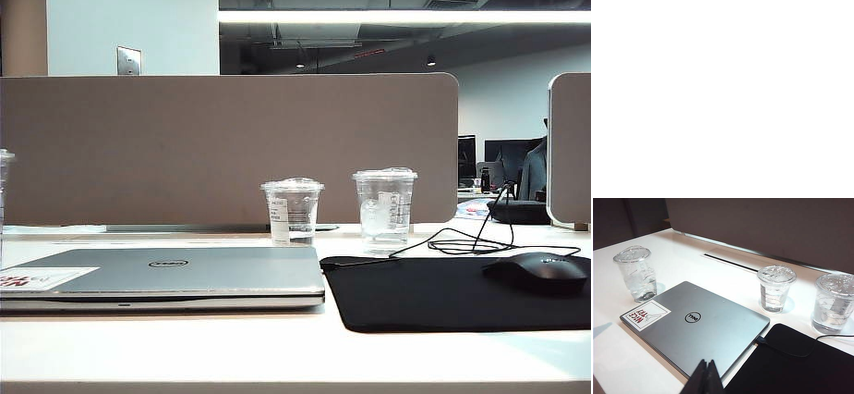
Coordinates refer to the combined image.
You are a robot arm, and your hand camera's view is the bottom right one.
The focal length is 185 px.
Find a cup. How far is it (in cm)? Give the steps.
Position in the image: (636, 273)
Endpoints: (624, 280), (651, 267)
Size in the image = sqrt((651 - 624)^2 + (280 - 267)^2) = 30 px
Actual size: about 8.1 cm
Depth = focal length * actual size / size in the image = 185 * 8.1 / 30 = 50.0 cm
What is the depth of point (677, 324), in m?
0.45
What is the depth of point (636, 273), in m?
0.51
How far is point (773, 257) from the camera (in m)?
0.79
